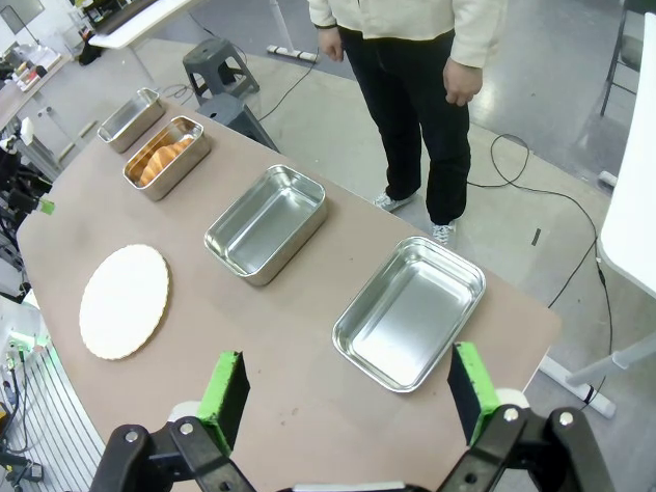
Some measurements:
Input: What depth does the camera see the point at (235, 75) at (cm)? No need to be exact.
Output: Approximately 210 cm.
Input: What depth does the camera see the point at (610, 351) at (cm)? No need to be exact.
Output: Approximately 103 cm.
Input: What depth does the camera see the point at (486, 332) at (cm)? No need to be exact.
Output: Approximately 45 cm.
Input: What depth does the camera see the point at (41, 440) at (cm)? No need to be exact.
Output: Approximately 62 cm.
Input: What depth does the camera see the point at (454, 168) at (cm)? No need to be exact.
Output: Approximately 105 cm.
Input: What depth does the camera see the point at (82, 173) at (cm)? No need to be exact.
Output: Approximately 82 cm.
